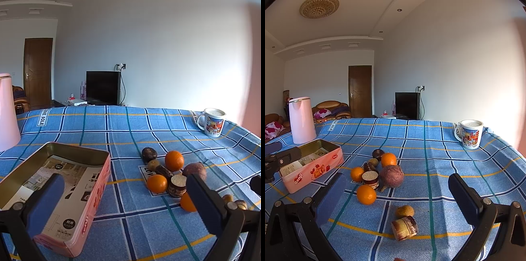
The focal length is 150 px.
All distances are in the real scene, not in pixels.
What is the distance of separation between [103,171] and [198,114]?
1.821 ft

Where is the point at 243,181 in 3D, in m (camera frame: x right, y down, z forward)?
(0.282, 0.125, 0.271)

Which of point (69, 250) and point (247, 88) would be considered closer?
point (69, 250)

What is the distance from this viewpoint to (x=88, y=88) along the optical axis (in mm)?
2168

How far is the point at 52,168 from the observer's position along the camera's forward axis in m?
0.28

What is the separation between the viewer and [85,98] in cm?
240.2

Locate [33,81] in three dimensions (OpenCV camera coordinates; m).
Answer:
(-2.812, -1.446, 3.421)

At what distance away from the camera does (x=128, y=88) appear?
5.990 ft

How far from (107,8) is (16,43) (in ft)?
9.45

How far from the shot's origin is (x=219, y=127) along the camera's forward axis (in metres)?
0.51

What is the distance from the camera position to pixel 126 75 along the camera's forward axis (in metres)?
1.80

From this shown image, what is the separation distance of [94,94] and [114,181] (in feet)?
6.51

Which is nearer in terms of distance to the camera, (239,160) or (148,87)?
(239,160)

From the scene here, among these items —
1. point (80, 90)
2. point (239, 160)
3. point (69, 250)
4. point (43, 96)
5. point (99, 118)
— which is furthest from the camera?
point (43, 96)

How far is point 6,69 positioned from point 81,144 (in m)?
4.23

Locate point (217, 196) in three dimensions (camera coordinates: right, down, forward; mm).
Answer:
(52, 39, 70)

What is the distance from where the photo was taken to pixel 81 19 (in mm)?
2297

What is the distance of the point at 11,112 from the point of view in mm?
323

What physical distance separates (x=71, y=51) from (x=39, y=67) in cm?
151.3

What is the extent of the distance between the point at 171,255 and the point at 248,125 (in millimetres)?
1261

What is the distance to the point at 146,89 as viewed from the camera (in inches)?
64.70

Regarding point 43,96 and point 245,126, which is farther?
point 43,96

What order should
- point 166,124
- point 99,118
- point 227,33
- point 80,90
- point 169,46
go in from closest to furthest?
1. point 99,118
2. point 166,124
3. point 227,33
4. point 169,46
5. point 80,90
